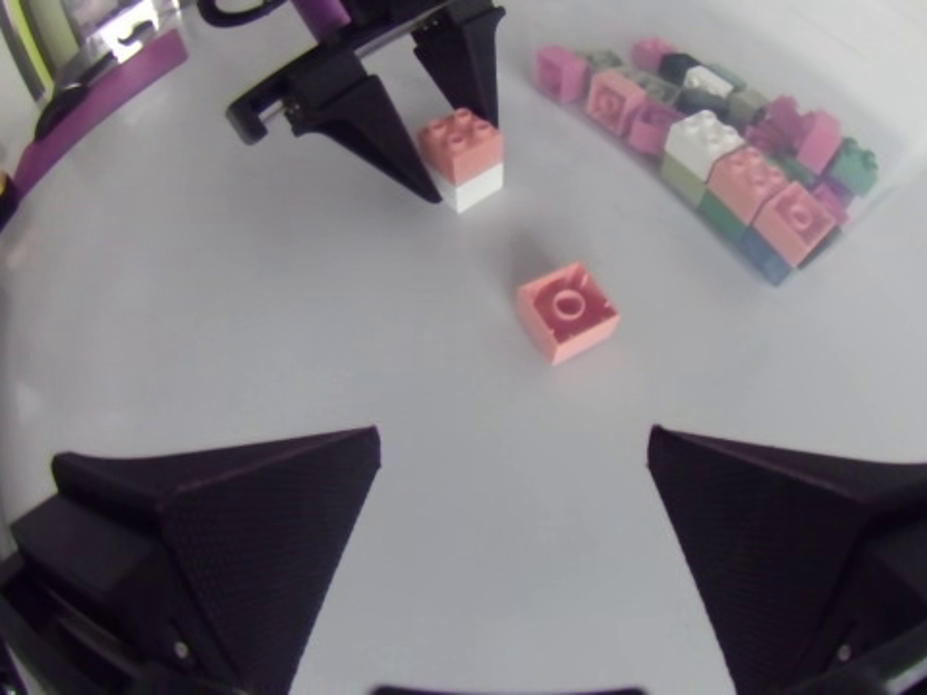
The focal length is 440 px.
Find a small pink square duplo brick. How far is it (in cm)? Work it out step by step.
Pixel: (568, 317)
Opposite edges: (527, 331), (603, 293)
Size in the image = sqrt((603 - 527)**2 + (331 - 293)**2) = 85 px
True size ~ 3.6 cm
Distance = focal length * true size / size in the image = 440 * 3.6 / 85 = 18.6 cm
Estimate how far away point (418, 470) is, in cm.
16.6
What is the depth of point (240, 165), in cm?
24.7
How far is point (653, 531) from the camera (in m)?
0.16
